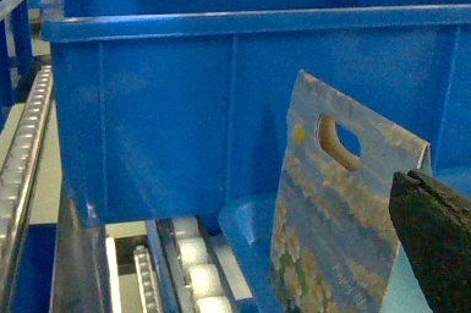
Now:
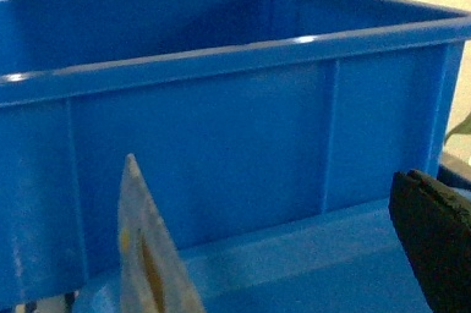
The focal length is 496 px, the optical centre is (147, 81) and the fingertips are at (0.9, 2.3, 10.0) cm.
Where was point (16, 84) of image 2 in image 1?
[198, 19]
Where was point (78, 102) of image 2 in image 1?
[240, 41]
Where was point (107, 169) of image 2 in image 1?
[254, 104]
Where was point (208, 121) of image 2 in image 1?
[342, 70]
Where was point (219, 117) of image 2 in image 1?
[352, 68]
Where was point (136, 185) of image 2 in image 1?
[314, 86]
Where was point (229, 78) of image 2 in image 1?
[363, 33]
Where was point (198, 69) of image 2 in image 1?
[342, 21]
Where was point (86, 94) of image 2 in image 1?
[252, 33]
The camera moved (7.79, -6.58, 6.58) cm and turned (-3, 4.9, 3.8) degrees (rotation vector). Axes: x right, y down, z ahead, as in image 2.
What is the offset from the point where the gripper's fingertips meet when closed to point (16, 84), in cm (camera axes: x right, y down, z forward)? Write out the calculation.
Match in image 1: (198, 19)
Lens distortion: small
Corrected for the turn = (198, 19) rotated by (3, -4.9, -3.8) degrees = (151, -9)
Parallax in x = 151 - 16 = 135 px
Pixels from centre = 151 - 147 = 4 px
Depth = (focal length * move right - pixels from centre * move ahead) / parallax = (496 * 7.79 - 4 * 6.58) / 135 = (3863.84 - 26.32) / 135 = 3837.52 / 135 = 28.4 cm
Right of the camera = (x - centre x) * depth / focal length = (16 - 147) * 28.4 / 496 = -7.5 cm
Down from the camera = (y - centre y) * depth / focal length = (84 - 81) * 28.4 / 496 = 0.2 cm
Offset = (right, down, depth) - fingertips = (-7.5, 0.2, 28.4) - (0.9, 2.3, 10.0) = (-8.4, -2.1, 18.4) cm
Between the fingers? no
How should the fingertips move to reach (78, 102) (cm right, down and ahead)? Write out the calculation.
Match in image 1: (240, 41)
Lens distortion: small
Corrected for the turn = (240, 41) rotated by (3, -4.9, -3.8) degrees = (193, 11)
Parallax in x = 193 - 78 = 115 px
Pixels from centre = 193 - 147 = 46 px
Depth = (focal length * move right - pixels from centre * move ahead) / parallax = (496 * 7.79 - 46 * 6.58) / 115 = (3863.84 - 302.68) / 115 = 3561.16 / 115 = 31.0 cm
Right of the camera = (x - centre x) * depth / focal length = (78 - 147) * 31.0 / 496 = -4.3 cm
Down from the camera = (y - centre y) * depth / focal length = (102 - 81) * 31.0 / 496 = 1.3 cm
Offset = (right, down, depth) - fingertips = (-4.3, 1.3, 31.0) - (0.9, 2.3, 10.0) = (-5.2, -1.0, 21.0) cm
Between the fingers? no
